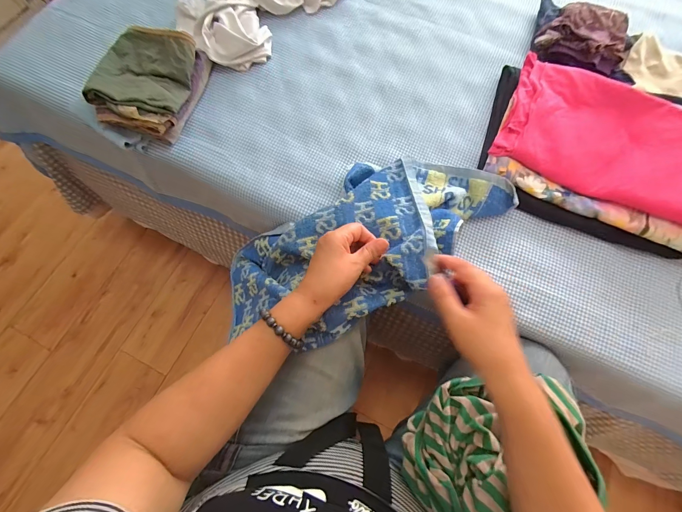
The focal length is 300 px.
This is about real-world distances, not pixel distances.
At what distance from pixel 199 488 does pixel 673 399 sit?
24.34 inches

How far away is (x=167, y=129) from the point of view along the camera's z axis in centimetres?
44.2

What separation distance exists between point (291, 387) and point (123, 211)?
66.1cm

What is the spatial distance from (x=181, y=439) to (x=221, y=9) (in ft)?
2.020

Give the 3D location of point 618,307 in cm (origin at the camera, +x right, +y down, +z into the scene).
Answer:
(38.8, 7.3, 42.4)

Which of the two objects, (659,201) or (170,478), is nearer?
(170,478)

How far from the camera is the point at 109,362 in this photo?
837 mm

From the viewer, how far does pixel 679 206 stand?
1.330ft

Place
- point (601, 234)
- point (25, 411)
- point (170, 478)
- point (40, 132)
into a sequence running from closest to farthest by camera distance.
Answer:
point (170, 478) < point (601, 234) < point (40, 132) < point (25, 411)

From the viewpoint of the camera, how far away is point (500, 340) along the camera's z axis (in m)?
0.275

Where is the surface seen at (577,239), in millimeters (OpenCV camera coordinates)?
(353, -24, 454)

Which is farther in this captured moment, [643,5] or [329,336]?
[643,5]

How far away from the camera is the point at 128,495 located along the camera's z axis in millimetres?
246

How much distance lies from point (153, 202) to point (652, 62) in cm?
94.8

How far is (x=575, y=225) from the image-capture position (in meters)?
0.451

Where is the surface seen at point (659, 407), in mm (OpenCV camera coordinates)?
(455, 216, 435)

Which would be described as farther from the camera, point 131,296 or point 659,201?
point 131,296

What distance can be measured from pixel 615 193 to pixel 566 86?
178mm

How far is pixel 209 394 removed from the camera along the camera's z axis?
0.300m

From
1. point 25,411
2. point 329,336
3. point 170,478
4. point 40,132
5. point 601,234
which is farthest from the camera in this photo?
point 25,411

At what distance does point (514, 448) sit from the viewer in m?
0.267

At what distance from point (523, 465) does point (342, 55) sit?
62.1 centimetres

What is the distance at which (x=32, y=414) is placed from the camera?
80.3 centimetres
